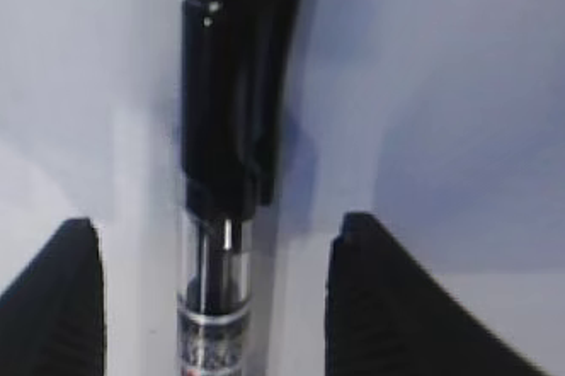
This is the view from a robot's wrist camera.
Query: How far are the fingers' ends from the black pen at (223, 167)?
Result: roughly 1.2cm
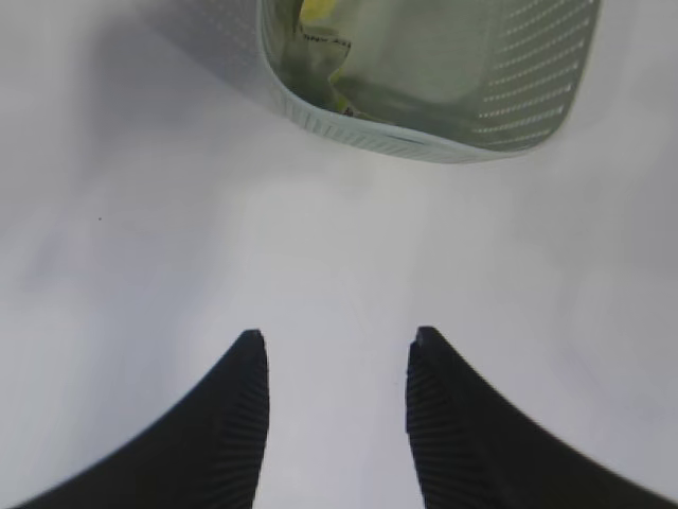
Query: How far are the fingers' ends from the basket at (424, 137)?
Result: roughly 13.1cm
